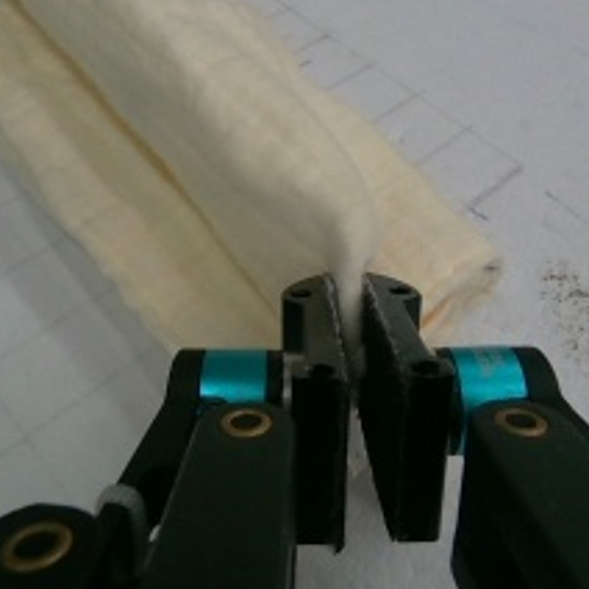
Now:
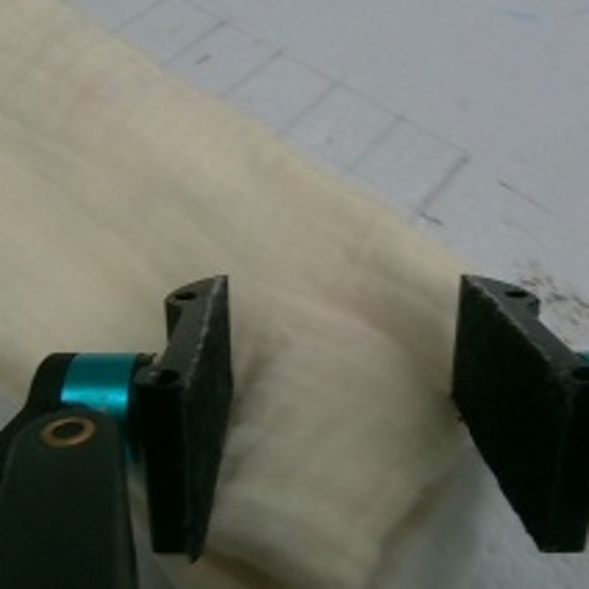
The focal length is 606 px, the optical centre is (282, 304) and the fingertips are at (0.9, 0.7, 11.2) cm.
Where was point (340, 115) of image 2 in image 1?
[414, 121]
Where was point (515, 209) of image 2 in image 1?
[556, 216]
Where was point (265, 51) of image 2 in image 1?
[358, 62]
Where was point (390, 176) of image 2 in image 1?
[449, 175]
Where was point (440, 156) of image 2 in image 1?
[496, 165]
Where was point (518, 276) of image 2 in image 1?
[546, 271]
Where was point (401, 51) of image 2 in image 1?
[478, 74]
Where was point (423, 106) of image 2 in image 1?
[489, 122]
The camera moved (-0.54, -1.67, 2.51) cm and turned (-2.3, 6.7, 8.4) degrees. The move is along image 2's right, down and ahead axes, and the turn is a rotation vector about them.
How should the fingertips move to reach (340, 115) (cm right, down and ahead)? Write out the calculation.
Same point in image 1: (414, 121)
Lens distortion: small
Corrected for the turn = (414, 121) rotated by (2.3, -6.7, -8.4) degrees = (313, 85)
Parallax in y = 85 - 115 = -30 px
Pixels from centre = 85 - 304 = -219 px
Depth = (focal length * move down - pixels from centre * move ahead) / parallax = (606 * (-1.67) - (-219) * 2.51) / (-30) = (-1012.02 - (-549.69)) / (-30) = -462.33 / (-30) = 15.4 cm
Right of the camera = (x - centre x) * depth / focal length = (340 - 282) * 15.4 / 606 = 1.5 cm
Down from the camera = (y - centre y) * depth / focal length = (115 - 304) * 15.4 / 606 = -4.8 cm
Offset = (right, down, depth) - fingertips = (1.5, -4.8, 15.4) - (0.9, 0.7, 11.2) = (0.6, -5.5, 4.2) cm
Between the fingers? no
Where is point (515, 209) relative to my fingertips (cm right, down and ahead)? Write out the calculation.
Same point in image 1: (556, 216)
Lens distortion: small
Corrected for the turn = (556, 216) rotated by (2.3, -6.7, -8.4) degrees = (460, 163)
Parallax in x = 460 - 515 = -55 px
Pixels from centre = 460 - 282 = 178 px
Depth = (focal length * move right - pixels from centre * move ahead) / parallax = (606 * (-0.54) - 178 * 2.51) / (-55) = (-327.24 - 446.78) / (-55) = -774.02 / (-55) = 14.1 cm
Right of the camera = (x - centre x) * depth / focal length = (515 - 282) * 14.1 / 606 = 5.4 cm
Down from the camera = (y - centre y) * depth / focal length = (209 - 304) * 14.1 / 606 = -2.2 cm
Offset = (right, down, depth) - fingertips = (5.4, -2.2, 14.1) - (0.9, 0.7, 11.2) = (4.5, -2.9, 2.9) cm
Between the fingers? no
